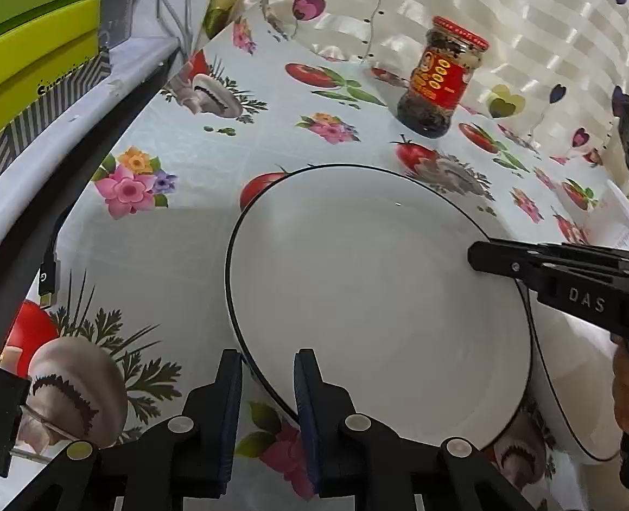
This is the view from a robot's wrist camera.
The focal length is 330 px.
Which has the larger depth value, point (256, 439) or point (436, 337)?
point (436, 337)
Estimate depth: point (393, 385).
15.7 cm
How far apart are point (457, 228) and point (91, 137) in real space, point to point?
32.3 cm
the depth at point (457, 228)?
21.3 cm
distance from camera to point (476, 421)?
14.5 cm
Quick one: point (148, 223) nearer the lens than point (91, 137)?
yes
I'd like to know the distance between point (148, 223) and point (256, 439).
13.0 cm
Kindly provide the distance between point (436, 337) and point (393, 385).
4.3 cm
